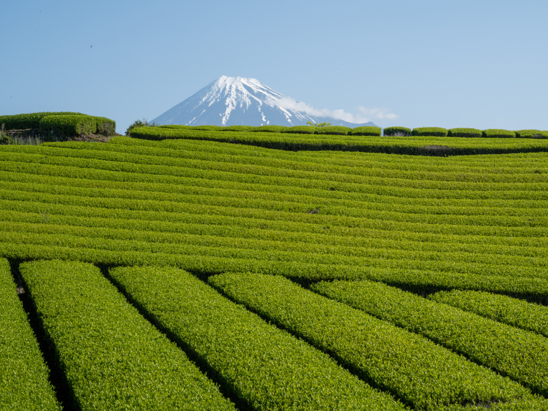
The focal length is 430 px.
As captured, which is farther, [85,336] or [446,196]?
[446,196]

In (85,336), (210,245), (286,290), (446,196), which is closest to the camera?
(85,336)

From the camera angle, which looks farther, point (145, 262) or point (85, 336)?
point (145, 262)

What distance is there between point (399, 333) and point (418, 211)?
11511 millimetres

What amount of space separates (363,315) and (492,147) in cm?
2429

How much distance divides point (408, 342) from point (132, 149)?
22210 millimetres

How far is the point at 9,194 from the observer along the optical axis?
19999 mm

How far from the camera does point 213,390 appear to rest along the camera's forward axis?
8.65 meters

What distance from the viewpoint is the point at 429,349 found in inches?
398

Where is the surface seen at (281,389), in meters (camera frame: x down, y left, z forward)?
(3.62, -0.15, 8.53)

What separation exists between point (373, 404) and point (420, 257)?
28.7 feet

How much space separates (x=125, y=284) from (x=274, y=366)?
20.4 feet

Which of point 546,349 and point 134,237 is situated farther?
point 134,237

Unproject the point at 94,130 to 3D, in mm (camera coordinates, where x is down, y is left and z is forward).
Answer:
(-5710, 13665, 32490)

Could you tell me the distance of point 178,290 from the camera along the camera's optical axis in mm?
12777

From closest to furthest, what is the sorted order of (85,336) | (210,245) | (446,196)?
(85,336)
(210,245)
(446,196)

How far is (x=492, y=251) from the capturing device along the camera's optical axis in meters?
16.7

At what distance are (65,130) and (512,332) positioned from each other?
29591 mm

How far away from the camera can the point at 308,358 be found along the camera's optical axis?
9.64m

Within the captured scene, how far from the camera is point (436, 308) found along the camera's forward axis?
12.3 m

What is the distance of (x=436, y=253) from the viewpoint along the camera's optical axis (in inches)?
645

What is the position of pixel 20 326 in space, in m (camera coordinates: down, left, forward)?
(3.04, 6.38, 10.71)

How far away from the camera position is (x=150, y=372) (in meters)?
9.04
